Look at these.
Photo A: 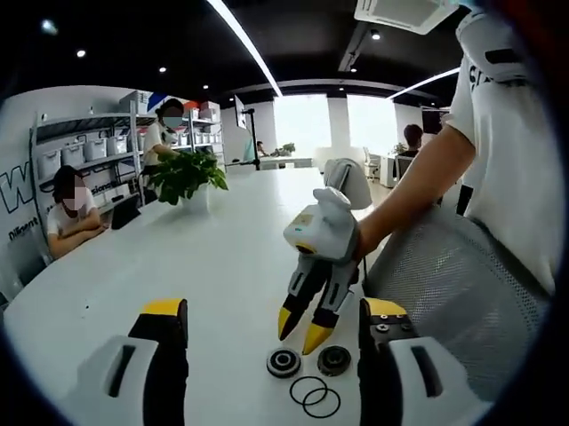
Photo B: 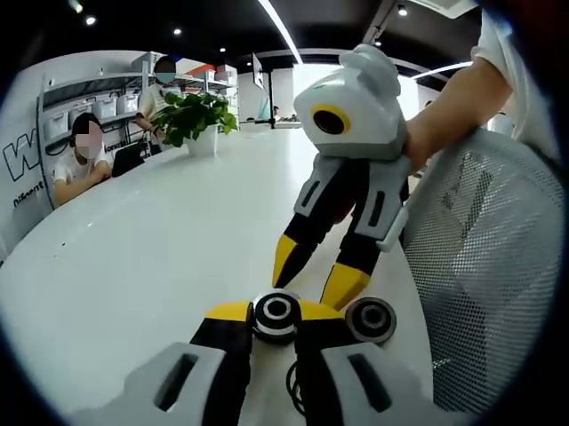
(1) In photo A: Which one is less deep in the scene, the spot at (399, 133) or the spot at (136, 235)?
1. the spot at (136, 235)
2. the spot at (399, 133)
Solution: 1.
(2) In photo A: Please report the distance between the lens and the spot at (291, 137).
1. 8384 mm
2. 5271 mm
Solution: 2.
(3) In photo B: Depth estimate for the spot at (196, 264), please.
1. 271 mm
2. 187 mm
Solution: 2.
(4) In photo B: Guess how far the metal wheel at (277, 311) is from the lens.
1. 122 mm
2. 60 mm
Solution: 1.
